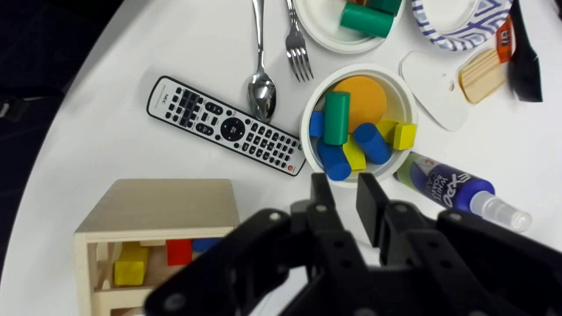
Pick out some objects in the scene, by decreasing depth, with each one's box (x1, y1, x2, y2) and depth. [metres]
black plastic spatula: [508, 0, 543, 102]; 0.469 m
patterned paper plate: [412, 0, 513, 51]; 0.446 m
yellow block: [342, 134, 366, 170]; 0.417 m
yellow block: [376, 119, 401, 144]; 0.416 m
metal fork: [286, 0, 314, 82]; 0.407 m
white bowl: [300, 64, 418, 188]; 0.403 m
orange round block: [333, 76, 387, 133]; 0.396 m
metal spoon: [248, 0, 276, 122]; 0.394 m
yellow block: [393, 123, 417, 150]; 0.392 m
green cylinder block: [340, 2, 394, 38]; 0.389 m
whiteboard cleaner spray bottle: [395, 152, 532, 232]; 0.380 m
green cylinder block: [323, 91, 350, 145]; 0.378 m
white remote control: [147, 76, 305, 176]; 0.374 m
yellow block: [114, 242, 149, 286]; 0.359 m
wooden box: [74, 179, 239, 316]; 0.318 m

